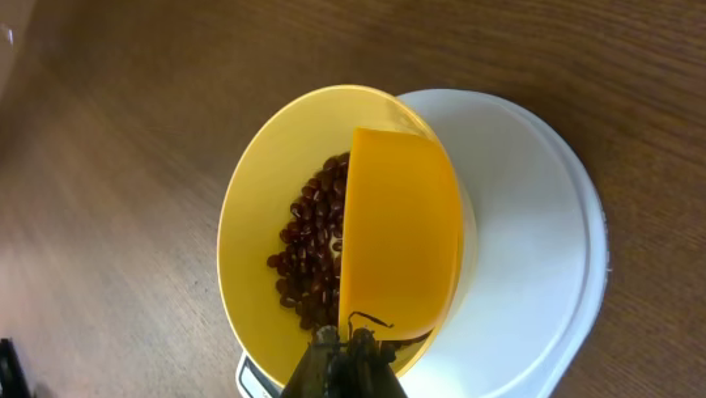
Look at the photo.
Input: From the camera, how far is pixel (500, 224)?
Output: Approximately 6.6 inches
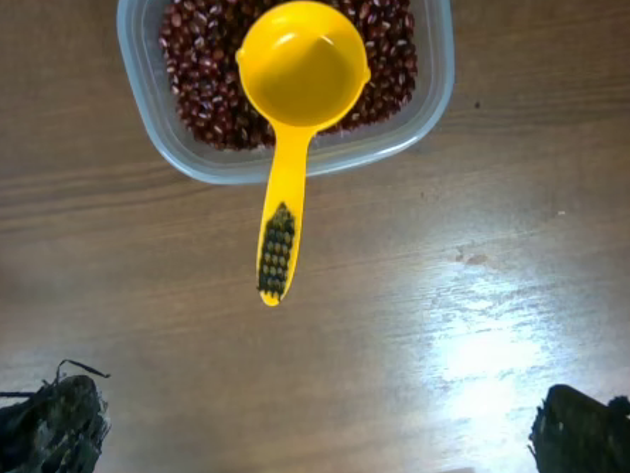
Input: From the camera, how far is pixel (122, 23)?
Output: Approximately 8.5 inches
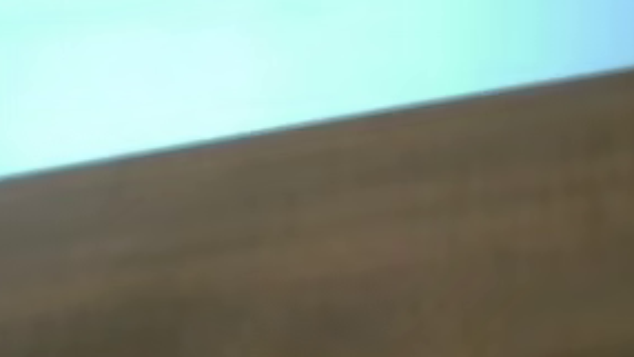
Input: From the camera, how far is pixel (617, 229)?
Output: Approximately 16.2 inches
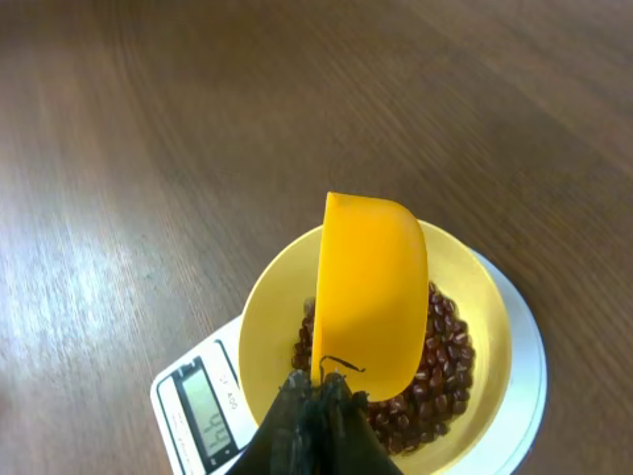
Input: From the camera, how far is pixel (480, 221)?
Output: Approximately 11.1 inches
